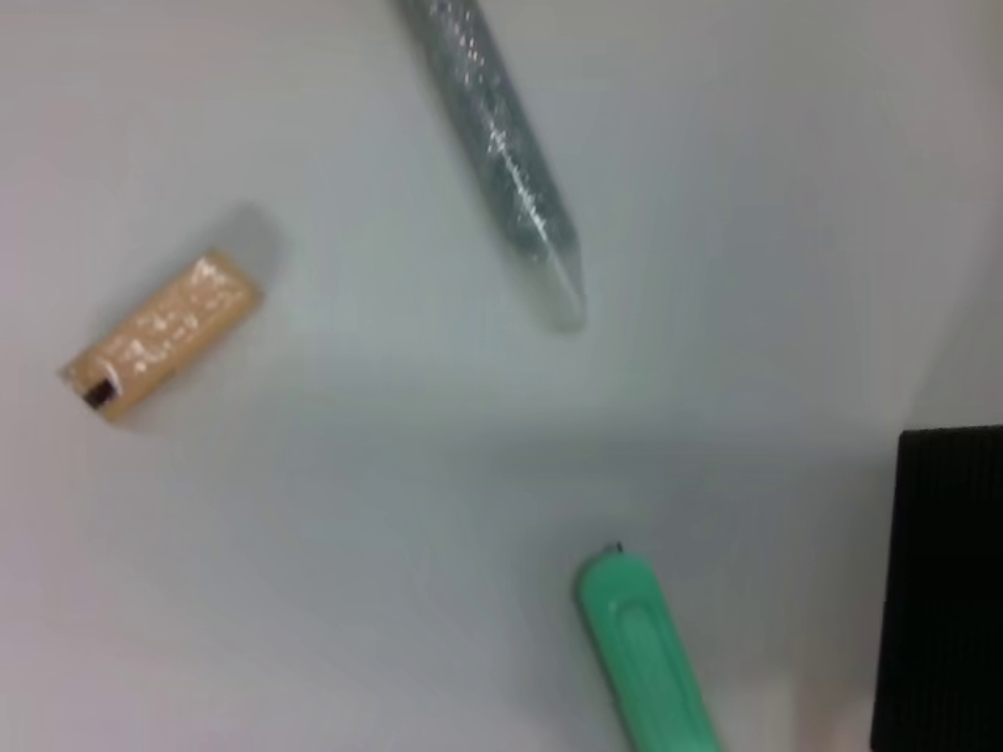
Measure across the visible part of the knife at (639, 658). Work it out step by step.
Real size ~ 1.6 cm
Endpoints: (603, 673), (681, 643)
Apparent size = sqrt((681 - 603)**2 + (673 - 643)**2) = 84 px
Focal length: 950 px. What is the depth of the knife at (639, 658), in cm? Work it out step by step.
Depth = focal length * real size / apparent size = 950 * 1.6 / 84 = 18.1 cm
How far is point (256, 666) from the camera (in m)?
0.171
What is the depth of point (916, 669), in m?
0.196
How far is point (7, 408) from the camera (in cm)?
16.3
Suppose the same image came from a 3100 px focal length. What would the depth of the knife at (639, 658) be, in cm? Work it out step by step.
Depth = focal length * real size / apparent size = 3100 * 1.6 / 84 = 59.0 cm
